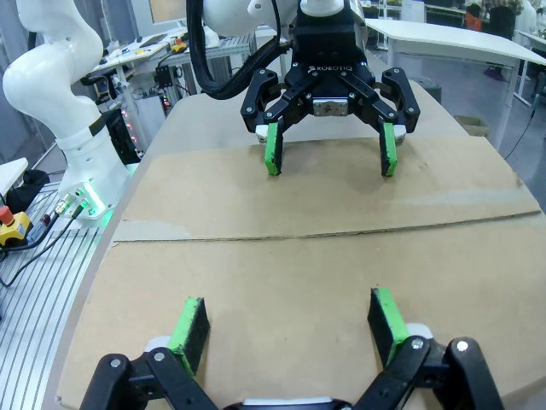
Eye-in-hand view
Pixel (23,80) is at a depth of 14.0 inches.
The depth of pixel (131,98) is 74.5 inches.
In this image, the depth of pixel (59,360) is roughly 9.5 inches.
The estimated depth of pixel (538,118) from the camera is 93.6 inches.
The depth at pixel (213,41) is 71.5 inches.
Of pixel (70,204) and pixel (45,105), the one sitting further away is pixel (70,204).
Between pixel (70,204) and pixel (23,80), the distance is 11.9 inches.
Pixel (59,360) lies at a distance from pixel (131,98) of about 80.9 inches.
